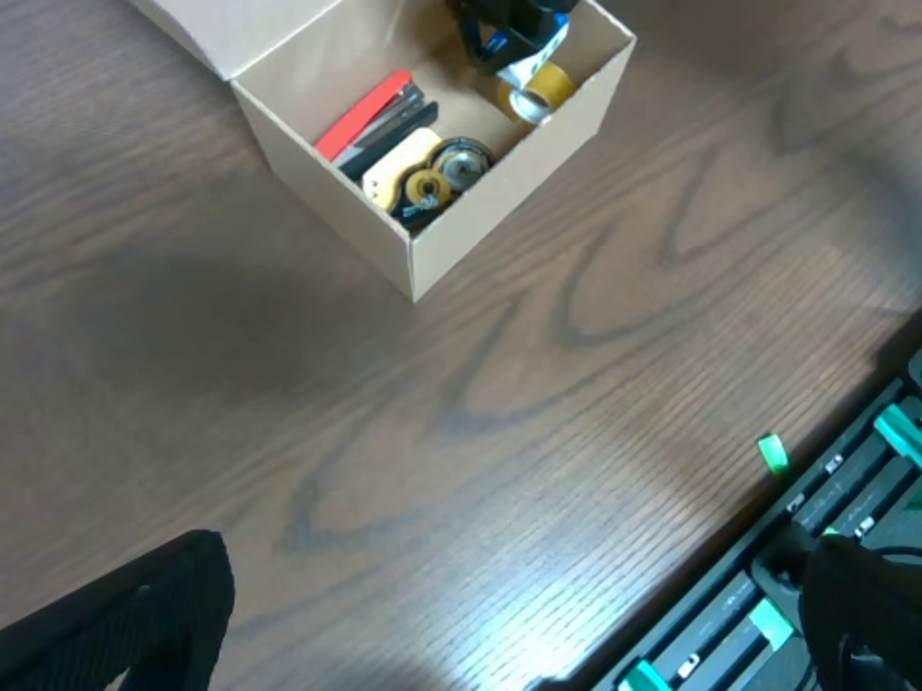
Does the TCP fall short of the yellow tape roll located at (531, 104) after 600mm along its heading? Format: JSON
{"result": false}
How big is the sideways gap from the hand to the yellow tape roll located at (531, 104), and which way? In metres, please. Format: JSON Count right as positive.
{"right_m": 0.013}
